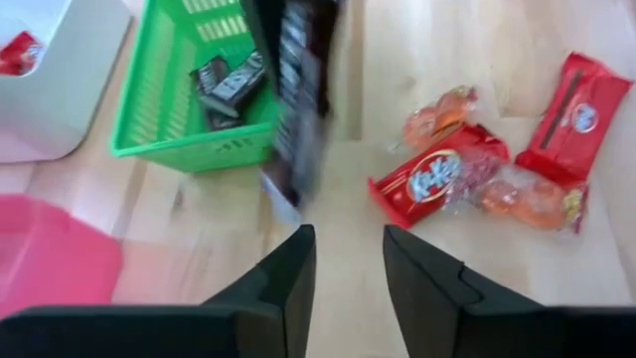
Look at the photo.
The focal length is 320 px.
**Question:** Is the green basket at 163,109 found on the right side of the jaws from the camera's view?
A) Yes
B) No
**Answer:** B

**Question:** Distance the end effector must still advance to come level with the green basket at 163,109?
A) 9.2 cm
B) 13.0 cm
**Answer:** B

